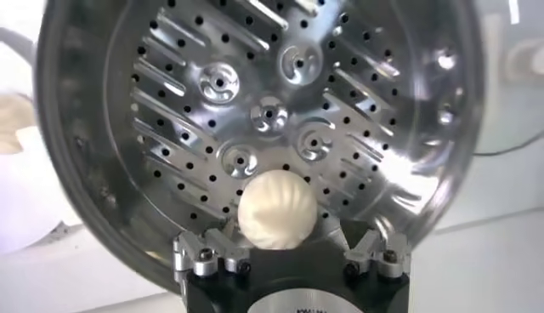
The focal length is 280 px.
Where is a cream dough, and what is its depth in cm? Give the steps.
Location: (278, 202)
Endpoints: (238, 209), (316, 209)
Span in pixels = 316 - 238 = 78 px
Actual span ~ 7.2 cm
Distance from the camera = focal length * actual span / span in pixels = 280 * 7.2 / 78 = 25.8 cm
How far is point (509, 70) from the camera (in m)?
0.392
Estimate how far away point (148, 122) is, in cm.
25.0
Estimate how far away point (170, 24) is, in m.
0.227
